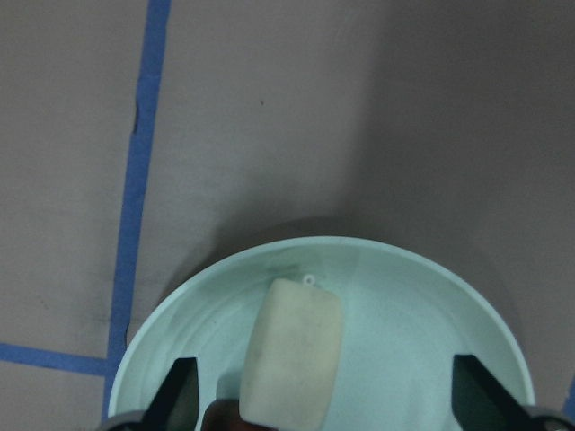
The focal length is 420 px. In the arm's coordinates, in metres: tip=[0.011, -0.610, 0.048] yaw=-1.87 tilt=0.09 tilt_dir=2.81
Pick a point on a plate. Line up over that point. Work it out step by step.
Plate: at (411, 314)
Going straight down, the gripper lands at: (319, 344)
Gap right in the picture ≈ 0.048 m
Gap up in the picture ≈ 0.000 m
Picture right, in the arm's axes = (cos(yaw), sin(yaw)) = (cos(-1.87), sin(-1.87)) = (-0.295, -0.956)
Picture up, in the arm's axes = (-sin(yaw), cos(yaw)) = (0.956, -0.295)
Move = gap right × picture right + gap up × picture up = 0.048 × (-0.295, -0.956) + 0.000 × (0.956, -0.295) = (-0.014, -0.046) m
New position = tip + move = (0.011, -0.610) + (-0.014, -0.046) = (-0.003, -0.656) m
Length of the move = √((-0.014)² + (-0.046)²) = 0.048 m
Already lined up (within 0.02 m)? 0.048 ≥ 0.02, so no
